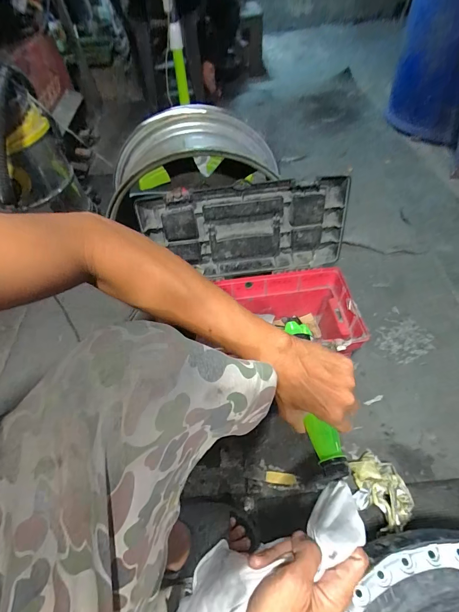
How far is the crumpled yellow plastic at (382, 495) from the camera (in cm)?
58.2
